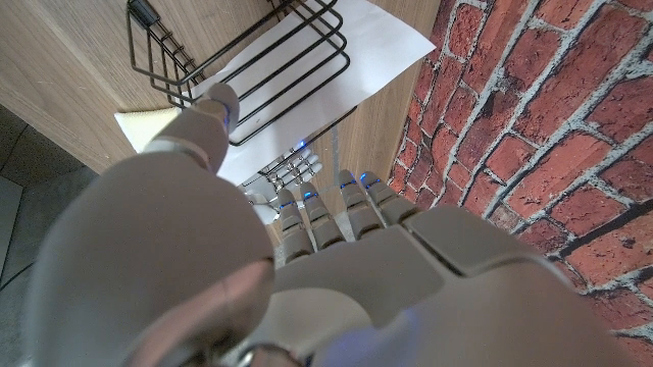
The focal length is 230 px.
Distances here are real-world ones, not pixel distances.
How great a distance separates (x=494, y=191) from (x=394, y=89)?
1.070 ft

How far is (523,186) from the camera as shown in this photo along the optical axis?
0.458m

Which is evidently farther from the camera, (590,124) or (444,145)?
(444,145)

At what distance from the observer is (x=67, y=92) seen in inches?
12.13

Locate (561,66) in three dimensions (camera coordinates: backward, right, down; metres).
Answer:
(-0.349, 0.367, -0.171)

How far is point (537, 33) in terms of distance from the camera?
0.356 metres

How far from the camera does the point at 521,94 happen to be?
1.321 ft

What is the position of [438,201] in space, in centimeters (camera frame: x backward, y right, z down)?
(-74.2, 37.9, 3.7)

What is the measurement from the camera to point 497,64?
0.423 meters

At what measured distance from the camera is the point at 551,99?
1.225 ft

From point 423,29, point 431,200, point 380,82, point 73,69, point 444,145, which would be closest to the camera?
point 380,82

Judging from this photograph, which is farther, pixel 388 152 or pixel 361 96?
pixel 388 152

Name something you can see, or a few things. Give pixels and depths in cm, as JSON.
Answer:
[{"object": "file", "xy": [356, 46], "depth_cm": 23.8}]

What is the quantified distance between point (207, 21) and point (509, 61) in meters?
0.499

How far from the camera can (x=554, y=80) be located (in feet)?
1.189

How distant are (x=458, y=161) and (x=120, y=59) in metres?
0.687

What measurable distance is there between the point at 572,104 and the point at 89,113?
72.7cm

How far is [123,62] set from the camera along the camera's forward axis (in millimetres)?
312
